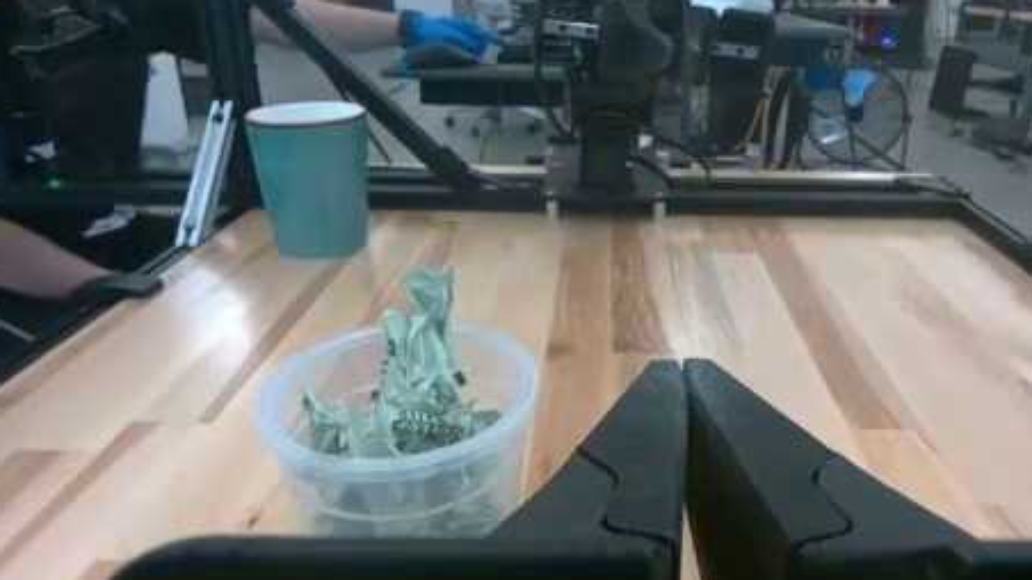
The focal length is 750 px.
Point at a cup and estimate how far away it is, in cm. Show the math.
Pixel: (304, 133)
Edges: (259, 179), (366, 179)
Apparent span = 366 − 259 = 107 px
Real span ≈ 8.4 cm
Depth = focal length × real span ÷ apparent span = 750 × 8.4 ÷ 107 = 58.9 cm
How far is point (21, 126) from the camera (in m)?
0.736
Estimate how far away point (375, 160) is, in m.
0.781
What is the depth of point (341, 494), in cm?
27.2
